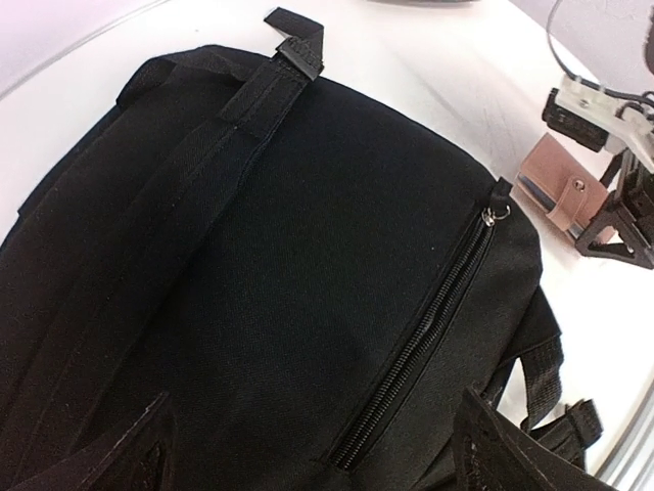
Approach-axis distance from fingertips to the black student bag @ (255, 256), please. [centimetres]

9.9

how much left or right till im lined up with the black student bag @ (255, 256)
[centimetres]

4.4 left

